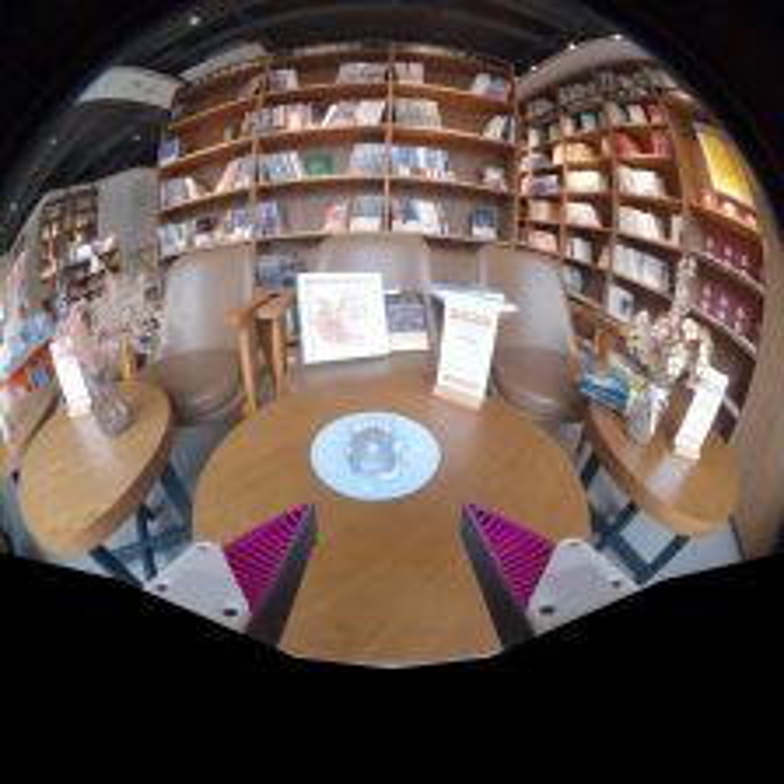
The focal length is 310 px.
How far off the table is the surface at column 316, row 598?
approx. 0.0 centimeters

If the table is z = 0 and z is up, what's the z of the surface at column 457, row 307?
approx. 18.5 centimeters

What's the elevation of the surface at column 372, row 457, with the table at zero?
approx. 2.7 centimeters

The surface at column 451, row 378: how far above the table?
approx. 3.9 centimeters

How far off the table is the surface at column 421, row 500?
approx. 0.0 centimeters

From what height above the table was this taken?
approx. 32.5 centimeters

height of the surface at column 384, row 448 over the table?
approx. 3.4 centimeters

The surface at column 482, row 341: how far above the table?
approx. 13.3 centimeters

